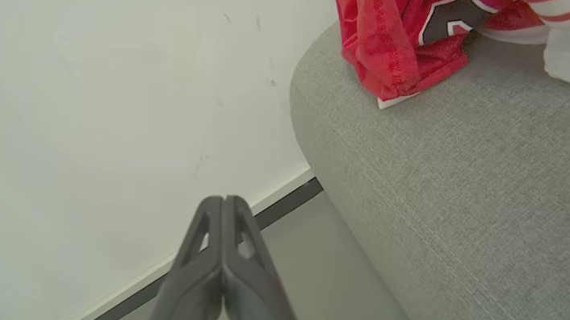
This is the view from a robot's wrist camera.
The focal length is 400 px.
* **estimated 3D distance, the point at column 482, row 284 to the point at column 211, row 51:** 506 millimetres
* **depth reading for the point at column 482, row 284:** 219 millimetres
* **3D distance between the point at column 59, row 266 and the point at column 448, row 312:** 742 millimetres
